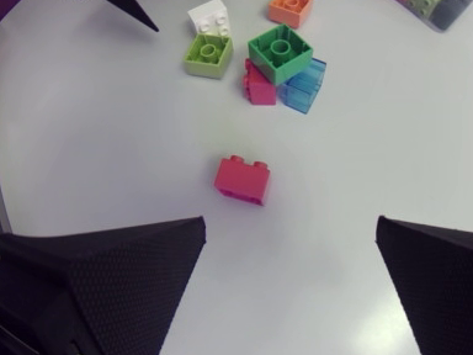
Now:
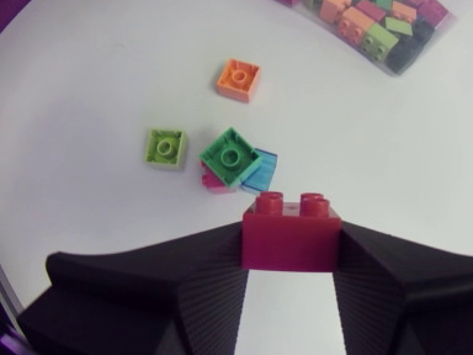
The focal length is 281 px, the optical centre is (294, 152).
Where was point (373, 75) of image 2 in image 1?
[418, 29]
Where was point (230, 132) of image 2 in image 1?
[283, 27]
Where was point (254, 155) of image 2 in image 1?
[305, 48]
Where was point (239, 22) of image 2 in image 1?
out of view
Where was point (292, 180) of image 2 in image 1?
[336, 100]
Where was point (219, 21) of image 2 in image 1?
out of view
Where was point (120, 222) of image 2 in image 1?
[142, 123]
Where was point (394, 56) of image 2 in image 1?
[439, 10]
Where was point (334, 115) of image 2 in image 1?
[381, 52]
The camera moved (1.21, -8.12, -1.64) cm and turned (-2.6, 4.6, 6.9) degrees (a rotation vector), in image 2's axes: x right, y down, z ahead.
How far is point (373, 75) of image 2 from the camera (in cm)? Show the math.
Same point in image 1: (418, 29)
Lens distortion: too large to triangulate
Depth by eye ~ 28.8 cm
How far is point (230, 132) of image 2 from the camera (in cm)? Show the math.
Same point in image 1: (283, 27)
Lens distortion: too large to triangulate
Depth by eye ~ 19.9 cm
